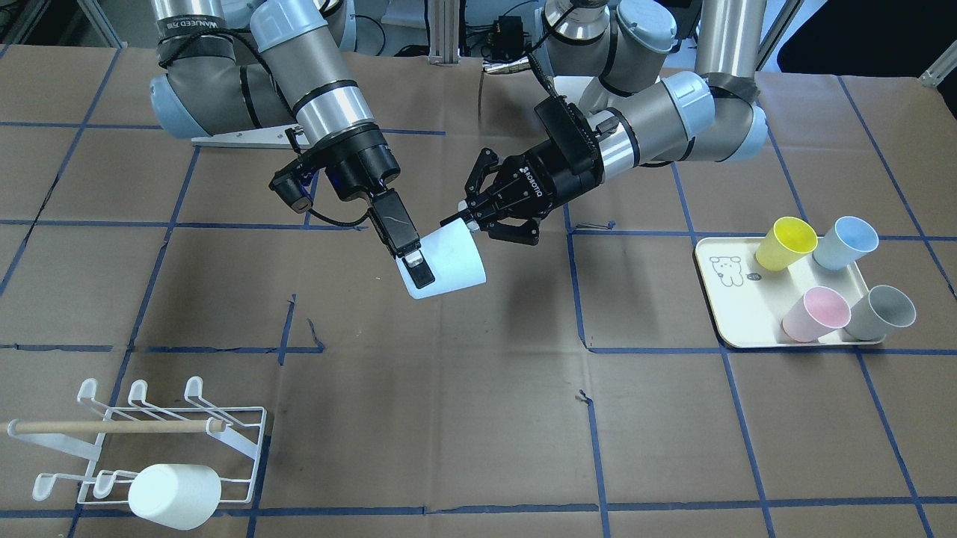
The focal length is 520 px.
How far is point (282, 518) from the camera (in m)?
0.717
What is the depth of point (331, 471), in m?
0.750
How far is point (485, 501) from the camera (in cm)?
74.1
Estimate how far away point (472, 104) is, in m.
1.135
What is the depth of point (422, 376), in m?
0.828
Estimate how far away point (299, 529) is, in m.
0.714
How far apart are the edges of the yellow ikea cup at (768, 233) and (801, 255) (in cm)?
7.9
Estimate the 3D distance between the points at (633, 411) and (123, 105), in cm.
117.1
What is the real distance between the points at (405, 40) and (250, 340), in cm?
180.8
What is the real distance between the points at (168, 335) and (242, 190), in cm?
30.1
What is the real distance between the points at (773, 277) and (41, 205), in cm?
134.1
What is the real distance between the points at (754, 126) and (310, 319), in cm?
72.0
